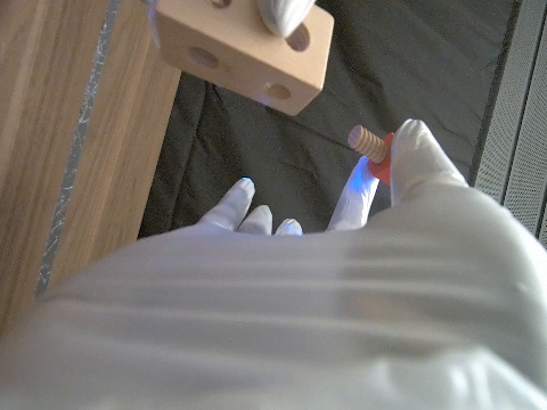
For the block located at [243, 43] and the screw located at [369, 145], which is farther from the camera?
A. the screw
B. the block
A
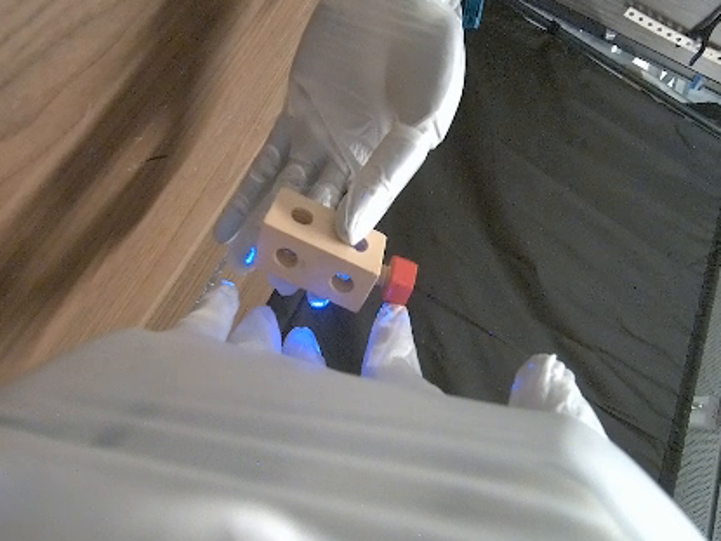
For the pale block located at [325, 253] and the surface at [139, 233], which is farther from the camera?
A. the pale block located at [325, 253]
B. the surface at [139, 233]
B
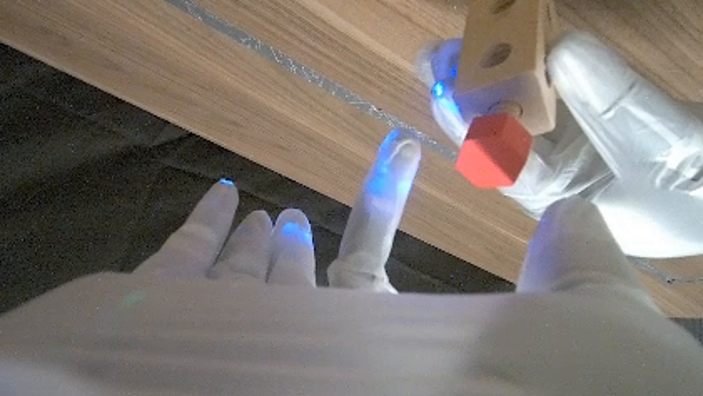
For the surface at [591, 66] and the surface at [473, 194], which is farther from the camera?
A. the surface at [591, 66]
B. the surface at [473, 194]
B
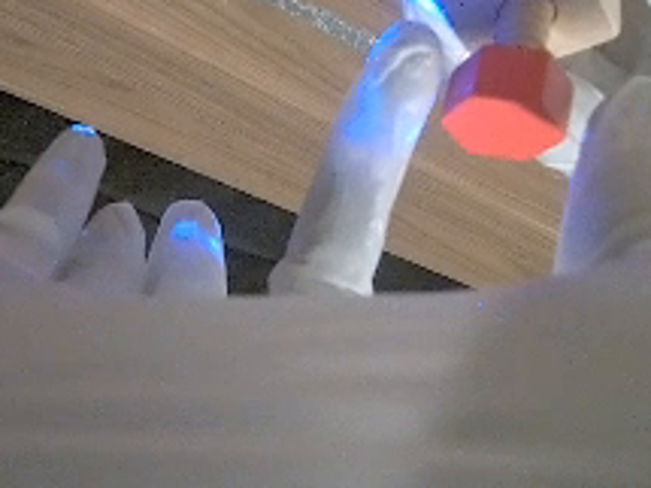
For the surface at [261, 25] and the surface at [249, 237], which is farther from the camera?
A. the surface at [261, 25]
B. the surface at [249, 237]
B
